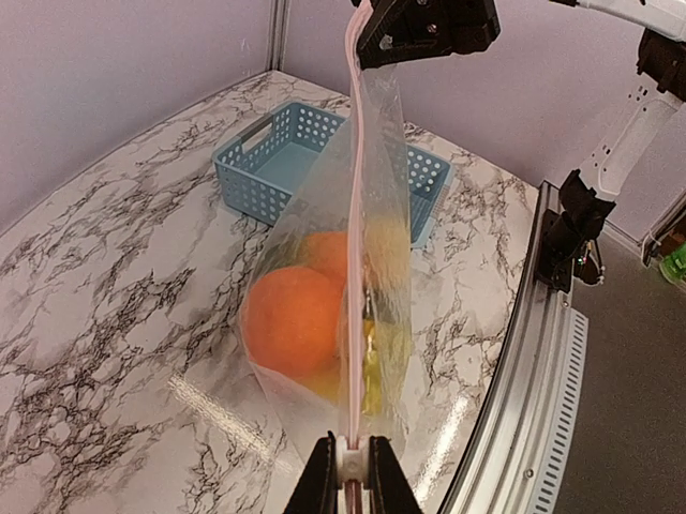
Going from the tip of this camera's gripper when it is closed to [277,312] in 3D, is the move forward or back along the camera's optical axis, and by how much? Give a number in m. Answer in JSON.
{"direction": "forward", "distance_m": 0.122}

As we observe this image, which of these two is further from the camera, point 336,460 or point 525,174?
point 525,174

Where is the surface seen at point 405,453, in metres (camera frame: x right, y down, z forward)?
(0.057, 0.194, 0.333)

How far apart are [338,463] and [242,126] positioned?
2.171 feet

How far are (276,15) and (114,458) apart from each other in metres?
0.921

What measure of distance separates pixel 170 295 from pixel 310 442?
0.769 feet

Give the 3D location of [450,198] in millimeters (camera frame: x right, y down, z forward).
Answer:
(173, -112, 600)

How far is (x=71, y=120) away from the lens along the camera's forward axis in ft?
1.458

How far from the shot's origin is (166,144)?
568mm

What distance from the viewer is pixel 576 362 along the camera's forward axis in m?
0.434

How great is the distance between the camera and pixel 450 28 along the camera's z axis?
0.205 m

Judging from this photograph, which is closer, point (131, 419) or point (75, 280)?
point (131, 419)

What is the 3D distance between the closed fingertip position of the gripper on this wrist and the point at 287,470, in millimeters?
263

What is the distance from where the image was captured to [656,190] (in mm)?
569

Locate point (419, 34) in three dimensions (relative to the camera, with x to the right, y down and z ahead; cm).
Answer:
(4.7, -15.4, 20.7)

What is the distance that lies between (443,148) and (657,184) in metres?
0.485

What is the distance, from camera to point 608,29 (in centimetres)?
45.0

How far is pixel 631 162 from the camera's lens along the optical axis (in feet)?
1.253

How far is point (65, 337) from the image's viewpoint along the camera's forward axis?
13.02 inches

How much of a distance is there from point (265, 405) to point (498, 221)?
1.566 ft

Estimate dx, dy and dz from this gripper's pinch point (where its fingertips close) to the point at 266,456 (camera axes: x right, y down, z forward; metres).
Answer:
(-0.081, 0.132, 0.216)

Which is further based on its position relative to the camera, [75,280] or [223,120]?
[223,120]

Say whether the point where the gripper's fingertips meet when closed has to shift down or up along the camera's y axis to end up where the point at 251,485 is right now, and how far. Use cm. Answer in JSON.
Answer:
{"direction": "down", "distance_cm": 15.5}

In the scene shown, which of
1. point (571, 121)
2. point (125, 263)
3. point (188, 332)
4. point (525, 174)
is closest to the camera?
point (188, 332)

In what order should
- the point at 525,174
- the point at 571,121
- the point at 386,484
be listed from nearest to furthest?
the point at 386,484, the point at 571,121, the point at 525,174

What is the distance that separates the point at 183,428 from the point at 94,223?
33.0 cm

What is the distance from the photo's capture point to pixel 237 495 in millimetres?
280
